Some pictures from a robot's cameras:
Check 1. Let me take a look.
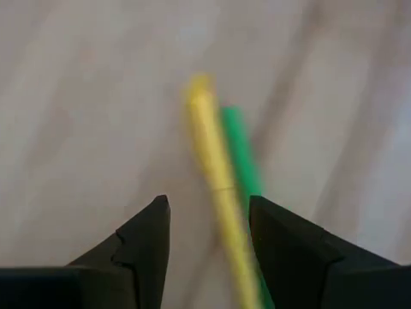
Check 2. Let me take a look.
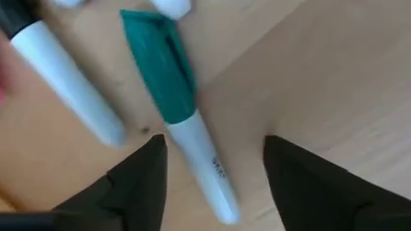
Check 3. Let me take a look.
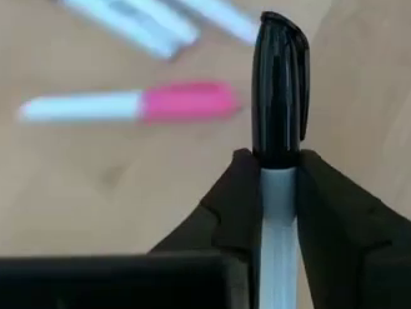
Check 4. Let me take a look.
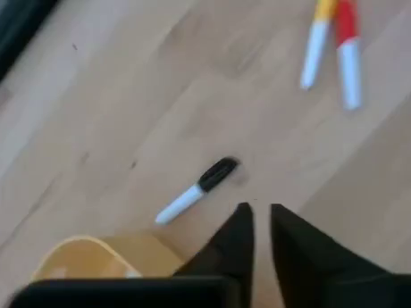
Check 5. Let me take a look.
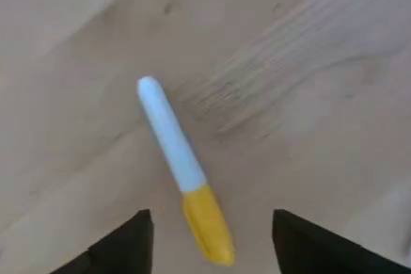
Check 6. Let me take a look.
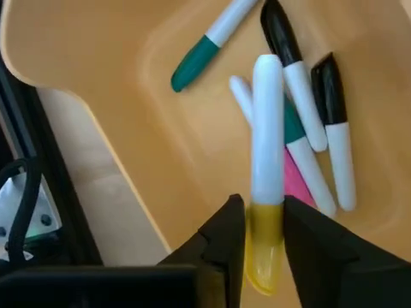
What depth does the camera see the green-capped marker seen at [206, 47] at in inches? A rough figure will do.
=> 6
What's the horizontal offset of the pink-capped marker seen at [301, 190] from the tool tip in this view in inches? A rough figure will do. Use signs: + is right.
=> +1
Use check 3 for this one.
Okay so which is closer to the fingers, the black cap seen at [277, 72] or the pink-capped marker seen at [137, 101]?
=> black cap
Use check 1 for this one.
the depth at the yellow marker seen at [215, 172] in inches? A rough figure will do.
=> 5
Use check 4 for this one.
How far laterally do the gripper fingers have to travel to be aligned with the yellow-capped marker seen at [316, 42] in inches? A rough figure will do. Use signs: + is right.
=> +2
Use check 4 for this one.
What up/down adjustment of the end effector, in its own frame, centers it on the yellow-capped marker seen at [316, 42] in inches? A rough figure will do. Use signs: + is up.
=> +3
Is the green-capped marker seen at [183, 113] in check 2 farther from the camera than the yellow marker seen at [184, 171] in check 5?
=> nope
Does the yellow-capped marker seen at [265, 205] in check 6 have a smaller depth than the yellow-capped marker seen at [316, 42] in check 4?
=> yep
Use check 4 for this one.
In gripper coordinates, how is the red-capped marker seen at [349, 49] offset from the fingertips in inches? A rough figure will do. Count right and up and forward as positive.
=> (+3, +2, +6)
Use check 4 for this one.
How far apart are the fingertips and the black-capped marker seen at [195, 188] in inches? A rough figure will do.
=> 5
